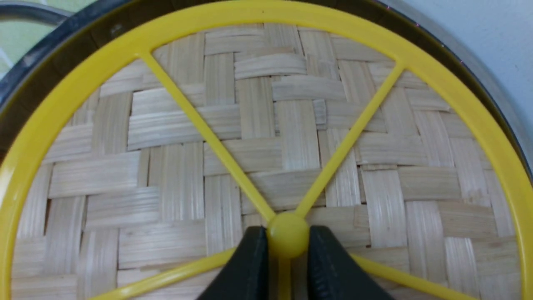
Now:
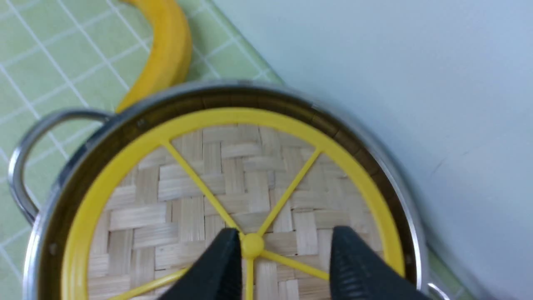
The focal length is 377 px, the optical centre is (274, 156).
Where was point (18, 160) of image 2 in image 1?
out of view
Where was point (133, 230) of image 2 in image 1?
[86, 197]
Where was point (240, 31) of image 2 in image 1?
out of view
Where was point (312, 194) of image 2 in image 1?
[393, 139]
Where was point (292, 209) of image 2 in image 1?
[359, 165]
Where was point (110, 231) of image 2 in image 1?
[49, 199]
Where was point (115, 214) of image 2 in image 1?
[59, 170]
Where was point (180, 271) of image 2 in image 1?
[163, 275]
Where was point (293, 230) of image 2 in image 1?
[362, 202]
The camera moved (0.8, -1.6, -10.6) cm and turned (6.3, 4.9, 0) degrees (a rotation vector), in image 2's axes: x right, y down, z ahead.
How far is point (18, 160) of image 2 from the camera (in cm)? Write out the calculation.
In image 1: out of view, so can't triangulate
Depth by eye ≈ 26.3 cm
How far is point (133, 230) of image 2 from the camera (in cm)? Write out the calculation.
In image 1: (86, 197)
Lens distortion: small
Corrected for the turn = (86, 197) rotated by (-6.3, -4.9, 0) degrees = (40, 243)
Shift in x = 40 - 133 = -93 px
Pixels from centre = 40 - 274 = -234 px
Depth = (focal length · move right - pixels from centre · move ahead) / shift = (377 · 0.8 - (-234) · (-10.6)) / (-93) = (301.6 - 2480.4) / (-93) = -2178.8 / (-93) = 23.4 cm
